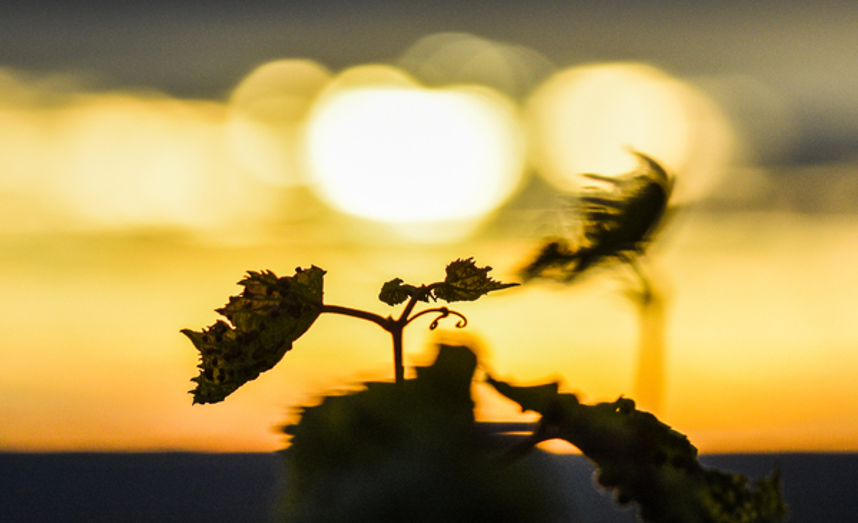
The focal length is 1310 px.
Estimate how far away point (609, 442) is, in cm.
48.6
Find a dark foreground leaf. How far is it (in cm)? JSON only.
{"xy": [407, 457], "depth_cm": 46.6}
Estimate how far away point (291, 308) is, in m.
0.52
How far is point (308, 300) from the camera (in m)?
0.52
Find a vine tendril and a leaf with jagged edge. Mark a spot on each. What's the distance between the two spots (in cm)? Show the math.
Vine tendril: at (441, 315), depth ≈ 53.8 cm
Leaf with jagged edge: at (609, 222), depth ≈ 47.9 cm
Gap in the image plane ≈ 7.1 cm
Depth gap = 53.8 - 47.9 = 5.9 cm
Straight-line distance = √(gap in the image plane² + depth gap²) = √(7.1² + 5.9²) = 9.2 cm
